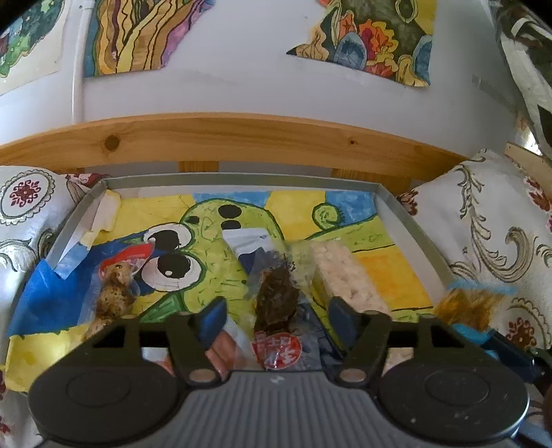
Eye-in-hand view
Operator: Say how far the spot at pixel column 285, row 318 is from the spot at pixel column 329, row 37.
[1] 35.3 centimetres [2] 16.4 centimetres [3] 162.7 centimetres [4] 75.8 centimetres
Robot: [1]
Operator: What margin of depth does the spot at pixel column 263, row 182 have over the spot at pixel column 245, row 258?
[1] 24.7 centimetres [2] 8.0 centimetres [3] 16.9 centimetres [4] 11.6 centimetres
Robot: [2]
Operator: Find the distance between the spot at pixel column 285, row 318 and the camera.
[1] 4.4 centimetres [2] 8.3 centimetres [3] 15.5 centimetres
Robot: [3]
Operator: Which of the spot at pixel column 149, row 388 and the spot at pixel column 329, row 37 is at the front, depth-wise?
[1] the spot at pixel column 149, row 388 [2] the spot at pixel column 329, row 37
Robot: [1]
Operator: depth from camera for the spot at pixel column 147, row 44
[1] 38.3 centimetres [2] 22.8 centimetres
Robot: [2]
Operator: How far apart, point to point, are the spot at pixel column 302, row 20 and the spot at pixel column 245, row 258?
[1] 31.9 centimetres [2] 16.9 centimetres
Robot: [1]
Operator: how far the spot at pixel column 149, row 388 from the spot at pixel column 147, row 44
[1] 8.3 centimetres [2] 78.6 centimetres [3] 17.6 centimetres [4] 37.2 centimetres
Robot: [4]
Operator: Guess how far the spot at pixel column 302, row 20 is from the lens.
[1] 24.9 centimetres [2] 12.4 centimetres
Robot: [1]
